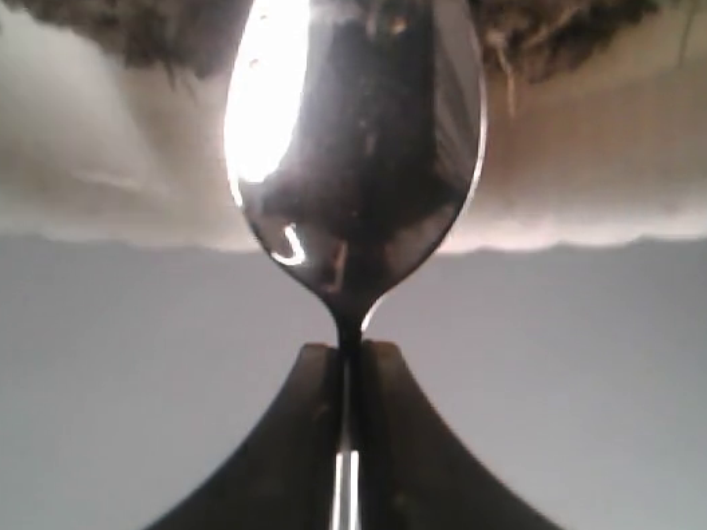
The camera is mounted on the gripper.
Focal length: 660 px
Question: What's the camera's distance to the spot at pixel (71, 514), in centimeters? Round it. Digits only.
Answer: 62

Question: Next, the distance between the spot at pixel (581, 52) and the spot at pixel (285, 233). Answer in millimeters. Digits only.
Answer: 55

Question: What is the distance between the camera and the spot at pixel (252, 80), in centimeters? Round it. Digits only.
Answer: 10

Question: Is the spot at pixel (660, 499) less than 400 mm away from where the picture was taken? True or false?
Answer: False.

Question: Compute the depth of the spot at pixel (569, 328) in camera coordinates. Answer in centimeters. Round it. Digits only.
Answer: 71

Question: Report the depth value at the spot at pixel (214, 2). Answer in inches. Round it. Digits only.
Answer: 4

